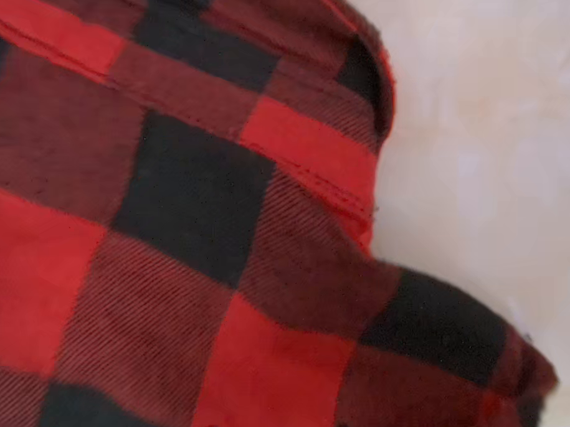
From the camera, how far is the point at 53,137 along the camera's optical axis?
11.6cm

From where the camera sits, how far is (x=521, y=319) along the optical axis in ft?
0.419

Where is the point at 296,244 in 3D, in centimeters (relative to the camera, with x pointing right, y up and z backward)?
(0.3, -0.8, -11.7)

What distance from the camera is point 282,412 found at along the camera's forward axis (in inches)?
4.64

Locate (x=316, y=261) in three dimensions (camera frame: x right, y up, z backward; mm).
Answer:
(9, -12, -118)

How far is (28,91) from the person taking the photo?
0.116 m

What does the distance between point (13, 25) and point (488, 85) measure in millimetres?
139

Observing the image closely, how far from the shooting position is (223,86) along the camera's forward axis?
0.117m

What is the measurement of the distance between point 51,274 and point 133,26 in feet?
0.227

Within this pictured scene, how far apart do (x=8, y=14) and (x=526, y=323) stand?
17.2 centimetres

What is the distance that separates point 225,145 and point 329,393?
71 mm

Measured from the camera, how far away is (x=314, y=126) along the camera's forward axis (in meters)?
0.117

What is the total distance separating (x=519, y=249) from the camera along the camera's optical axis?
12.8cm

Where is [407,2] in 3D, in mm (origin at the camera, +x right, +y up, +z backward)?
(37, 60, -128)

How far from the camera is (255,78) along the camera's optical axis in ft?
0.385

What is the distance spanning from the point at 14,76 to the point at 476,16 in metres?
0.136

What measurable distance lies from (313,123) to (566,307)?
0.301ft

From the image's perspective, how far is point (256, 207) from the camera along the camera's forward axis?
116 mm
